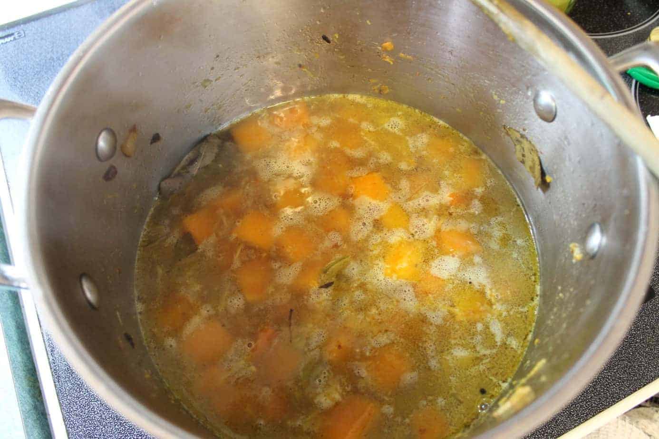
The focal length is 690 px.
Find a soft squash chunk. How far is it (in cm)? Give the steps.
Pixel: (276, 359)
Endpoints: (268, 330), (281, 384)
Size in the image = sqrt((281 - 268)^2 + (384 - 330)^2) = 56 px
Actual size: about 3.3 cm
Depth = focal length * actual size / size in the image = 690 * 3.3 / 56 = 40.7 cm
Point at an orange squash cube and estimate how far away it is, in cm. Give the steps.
Pixel: (207, 343)
Endpoints: (184, 353), (228, 333)
Size in the image = sqrt((228 - 184)^2 + (353 - 333)^2) = 48 px
Actual size: about 2.9 cm
Depth = focal length * actual size / size in the image = 690 * 2.9 / 48 = 41.7 cm
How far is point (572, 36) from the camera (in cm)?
33.5
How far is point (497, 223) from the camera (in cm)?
44.5
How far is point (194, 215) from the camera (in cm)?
44.8
